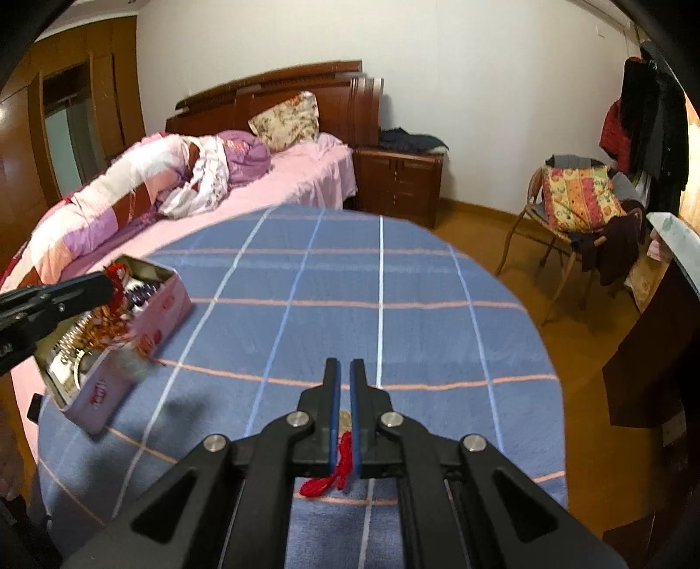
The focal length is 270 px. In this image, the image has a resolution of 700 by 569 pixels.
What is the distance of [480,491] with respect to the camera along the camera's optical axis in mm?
47

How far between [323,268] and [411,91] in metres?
1.783

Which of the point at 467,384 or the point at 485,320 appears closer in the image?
the point at 467,384

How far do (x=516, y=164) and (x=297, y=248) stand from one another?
75.23 inches

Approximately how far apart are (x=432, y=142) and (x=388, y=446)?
176.7 centimetres

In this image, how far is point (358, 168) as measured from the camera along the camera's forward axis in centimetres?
148.5

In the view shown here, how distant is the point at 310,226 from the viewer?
0.381m

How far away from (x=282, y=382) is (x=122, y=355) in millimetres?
161

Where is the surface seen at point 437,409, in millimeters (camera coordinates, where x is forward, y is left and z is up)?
(180, -72, -82)

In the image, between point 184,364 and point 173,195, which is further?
point 173,195

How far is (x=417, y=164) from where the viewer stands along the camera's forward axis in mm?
1350

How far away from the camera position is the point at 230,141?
1021mm

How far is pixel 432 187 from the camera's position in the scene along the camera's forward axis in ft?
4.600

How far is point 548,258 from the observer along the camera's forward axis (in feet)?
4.398

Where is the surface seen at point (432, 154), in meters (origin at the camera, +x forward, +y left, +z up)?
(1.352, -0.534, 0.850)

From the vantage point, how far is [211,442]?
0.064 metres

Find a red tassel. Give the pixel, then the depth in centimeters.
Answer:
(321, 483), 14.0 centimeters

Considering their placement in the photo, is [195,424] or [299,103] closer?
[195,424]
